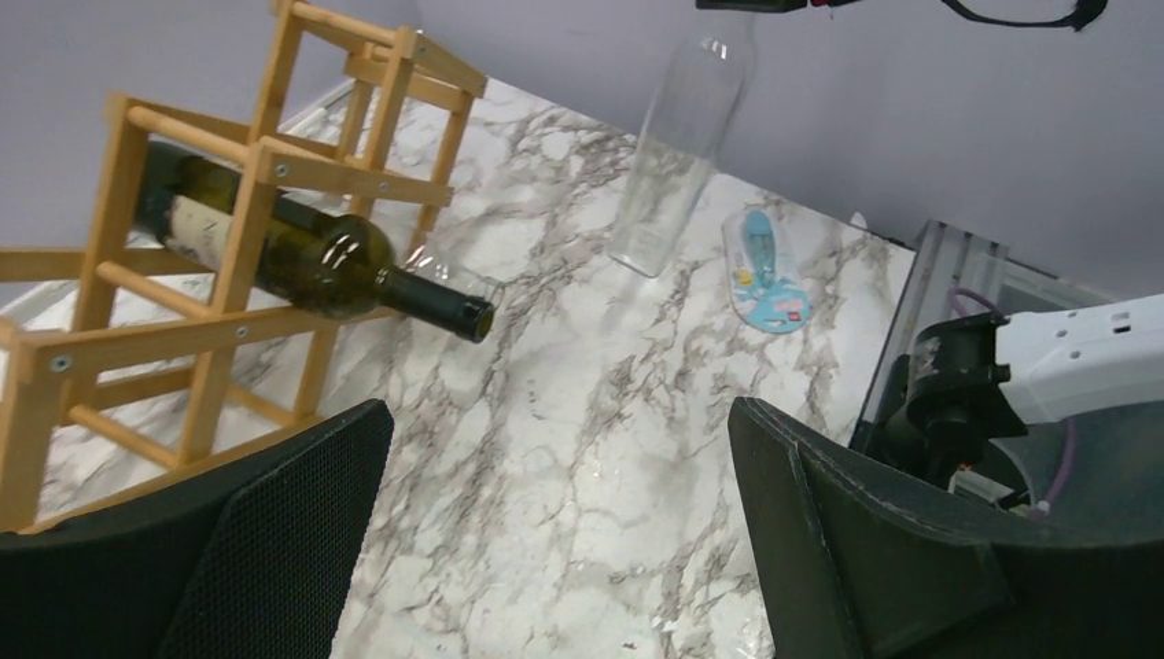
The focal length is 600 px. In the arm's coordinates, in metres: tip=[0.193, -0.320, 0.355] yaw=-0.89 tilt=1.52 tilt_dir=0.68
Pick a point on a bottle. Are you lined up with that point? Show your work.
Bottle: pixel (328, 268)
Spot straight below the gripper: (546, 653)
Offset right in the image ~ -0.149 m
Offset up in the image ~ 0.194 m
Image right, in the arm's axes = (cos(yaw), sin(yaw)) = (cos(-0.89), sin(-0.89)) = (0.629, -0.777)
Image up, in the arm's axes = (-sin(yaw), cos(yaw)) = (0.777, 0.629)
Move = offset right * image right + offset up * image up = -0.149 * (0.629, -0.777) + 0.194 * (0.777, 0.629) = (0.057, 0.238) m
Goal = tip + move = (0.193, -0.320) + (0.057, 0.238) = (0.250, -0.082) m
Length of the move = sqrt(0.057**2 + 0.238**2) = 0.245 m
Lined up (within 0.02 m)? 0.245 >= 0.02, so no
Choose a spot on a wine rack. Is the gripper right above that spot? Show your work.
Wine rack: pixel (398, 62)
Spot straight below the gripper: (546, 653)
Offset right in the image ~ -0.120 m
Offset up in the image ~ 0.342 m
Image right, in the arm's axes = (cos(yaw), sin(yaw)) = (cos(-0.89), sin(-0.89)) = (0.629, -0.777)
Image up, in the arm's axes = (-sin(yaw), cos(yaw)) = (0.777, 0.629)
Move = offset right * image right + offset up * image up = -0.120 * (0.629, -0.777) + 0.342 * (0.777, 0.629) = (0.190, 0.308) m
Goal = tip + move = (0.193, -0.320) + (0.190, 0.308) = (0.383, -0.012) m
Length of the move = sqrt(0.190**2 + 0.308**2) = 0.362 m
Lined up (within 0.02 m)? 0.362 >= 0.02, so no
